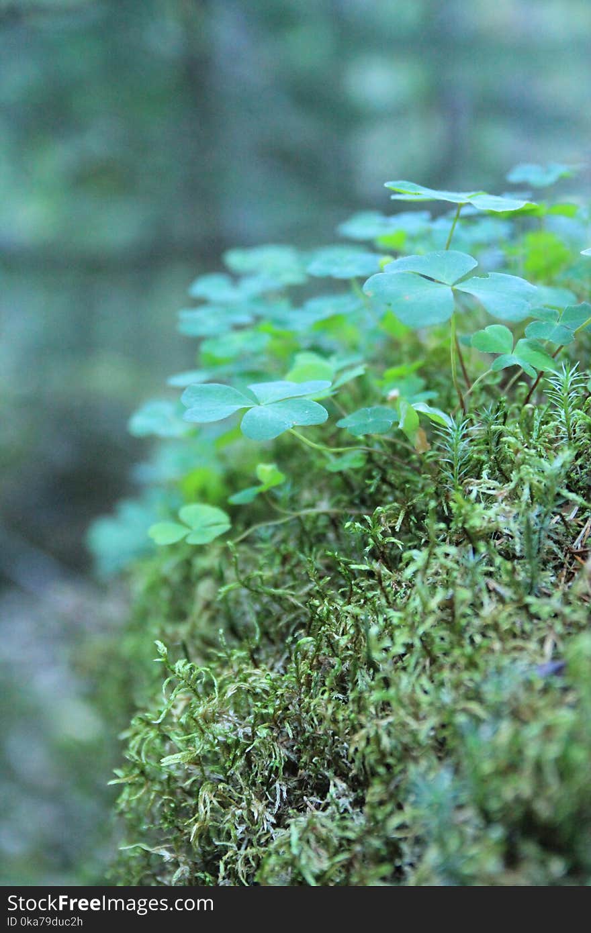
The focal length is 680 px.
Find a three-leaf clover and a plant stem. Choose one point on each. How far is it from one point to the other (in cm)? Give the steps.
Three-leaf clover: pixel (442, 287), depth ≈ 12.8 cm
Plant stem: pixel (298, 516), depth ≈ 16.3 cm
Gap across the image ≈ 5.3 cm
Depth gap = 16.3 - 12.8 = 3.5 cm
Distance = sqrt(gap across the image^2 + depth gap^2) = sqrt(5.3^2 + 3.5^2) = 6.4 cm
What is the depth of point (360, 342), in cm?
21.2
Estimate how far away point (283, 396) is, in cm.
13.5
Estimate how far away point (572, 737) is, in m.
0.083
